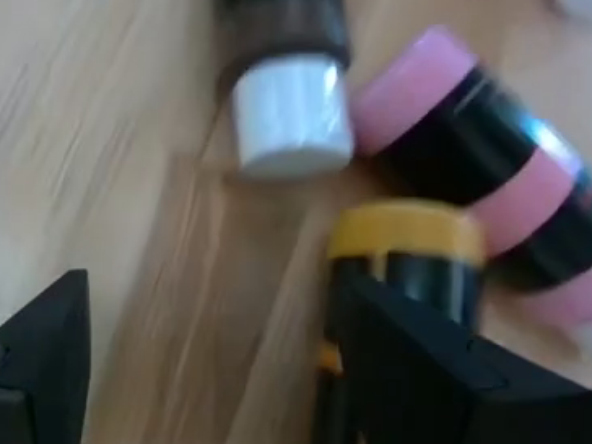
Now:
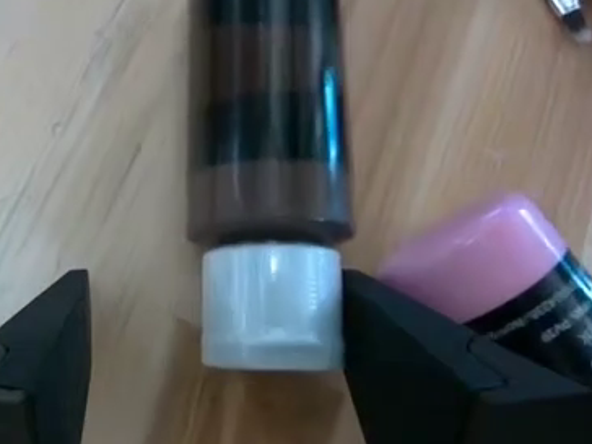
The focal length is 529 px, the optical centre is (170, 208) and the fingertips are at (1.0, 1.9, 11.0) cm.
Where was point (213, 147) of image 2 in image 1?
out of view
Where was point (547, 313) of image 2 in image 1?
[465, 105]
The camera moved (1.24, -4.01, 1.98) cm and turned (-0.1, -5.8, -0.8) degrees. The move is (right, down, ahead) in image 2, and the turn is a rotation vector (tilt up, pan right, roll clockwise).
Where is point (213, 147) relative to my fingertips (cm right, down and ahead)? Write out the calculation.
Match in image 1: out of view, so can't triangulate
Estimated depth ≈ 10.4 cm
Right of the camera = (x - centre x) · depth / focal length = (213 - 170) · 10.4 / 529 = 0.8 cm
Down from the camera = (y - centre y) · depth / focal length = (147 - 208) · 10.4 / 529 = -1.2 cm
Offset = (right, down, depth) - fingertips = (0.8, -1.2, 10.4) - (1.0, 1.9, 11.0) = (-0.2, -3.1, -0.6) cm
Would the fingertips close on that exact spot? no
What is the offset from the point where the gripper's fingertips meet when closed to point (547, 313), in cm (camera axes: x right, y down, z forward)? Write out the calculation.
Match in image 1: (465, 105)
Lens distortion: small
Corrected for the turn = (465, 105) rotated by (0.1, 5.8, 0.8) degrees = (541, 102)
Shift in y = 102 - 313 = -211 px
Pixels from centre = 102 - 208 = -106 px
Depth = (focal length · move down - pixels from centre · move ahead) / shift = (529 · (-4.01) - (-106) · 1.98) / (-211) = (-2121.29 - (-209.88)) / (-211) = -1911.41 / (-211) = 9.1 cm
Right of the camera = (x - centre x) · depth / focal length = (547 - 170) · 9.1 / 529 = 6.5 cm
Down from the camera = (y - centre y) · depth / focal length = (313 - 208) · 9.1 / 529 = 1.8 cm
Offset = (right, down, depth) - fingertips = (6.5, 1.8, 9.1) - (1.0, 1.9, 11.0) = (5.5, -0.1, -1.9) cm
Would the fingertips close on that exact spot? no
